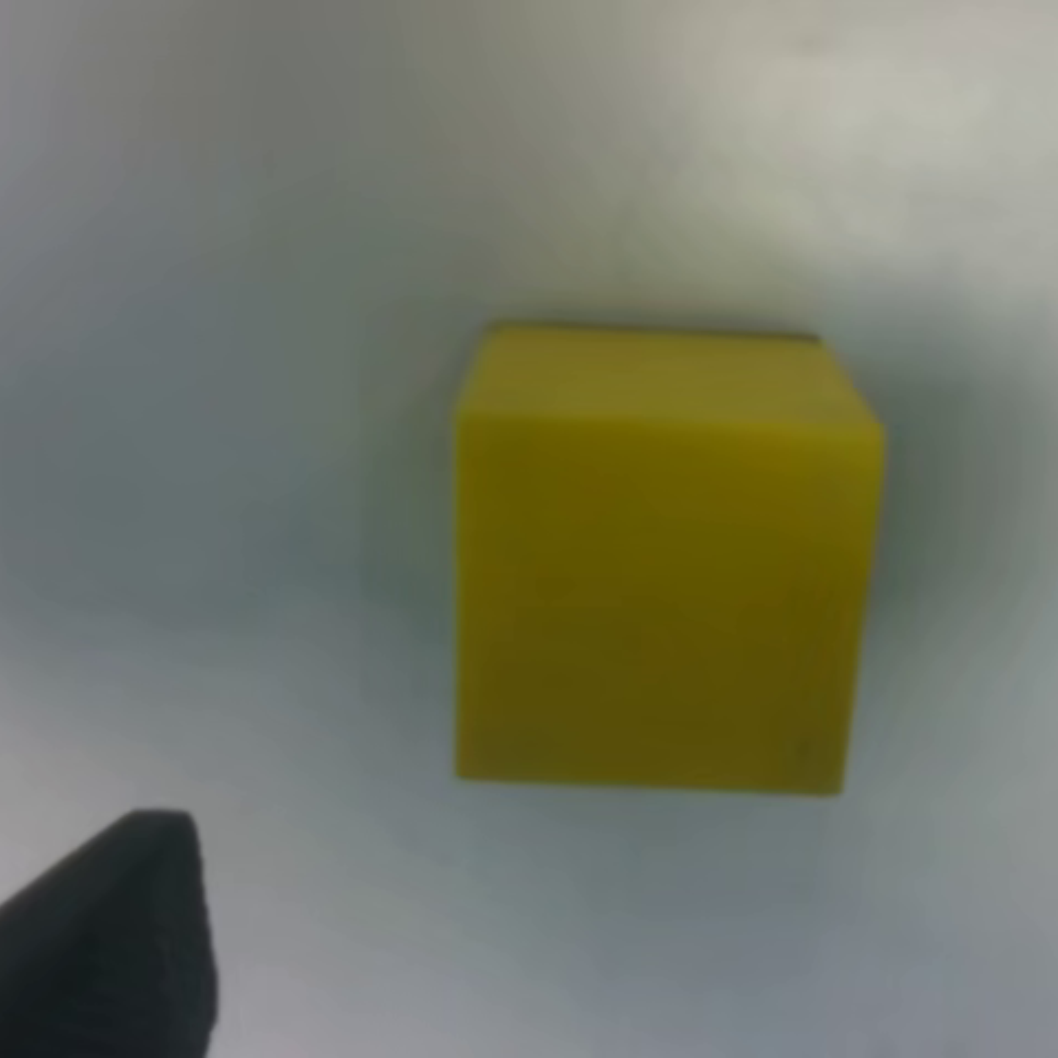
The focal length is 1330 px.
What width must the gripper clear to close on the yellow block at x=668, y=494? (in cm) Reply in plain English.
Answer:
The width across the yellow block at x=668, y=494 works out to 4.0 cm.
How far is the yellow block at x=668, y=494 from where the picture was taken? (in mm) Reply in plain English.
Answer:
From where the picture was taken, the yellow block at x=668, y=494 is about 126 mm away.
